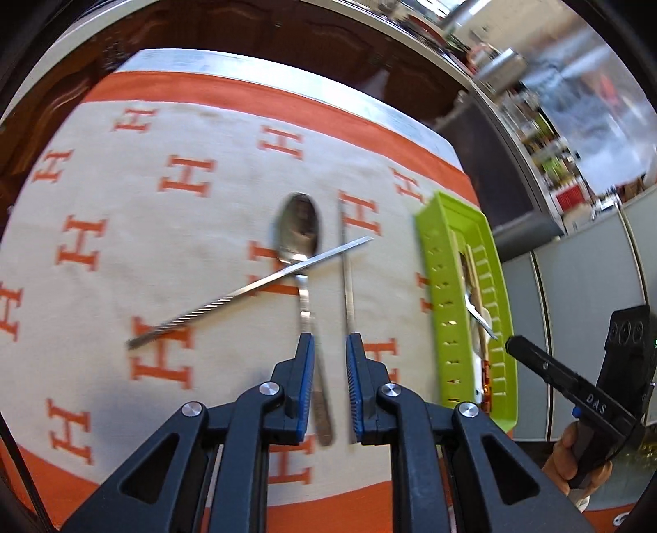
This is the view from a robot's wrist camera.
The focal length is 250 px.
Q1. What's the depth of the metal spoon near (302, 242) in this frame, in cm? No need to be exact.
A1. 20cm

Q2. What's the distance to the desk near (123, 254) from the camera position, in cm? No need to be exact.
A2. 14cm

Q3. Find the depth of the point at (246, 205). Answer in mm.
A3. 203mm

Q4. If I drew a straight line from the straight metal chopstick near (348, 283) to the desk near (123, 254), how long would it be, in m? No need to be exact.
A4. 0.19m

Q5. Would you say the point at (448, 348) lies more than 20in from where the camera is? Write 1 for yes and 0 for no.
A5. 0

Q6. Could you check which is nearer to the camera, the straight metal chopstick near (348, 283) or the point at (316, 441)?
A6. the point at (316, 441)

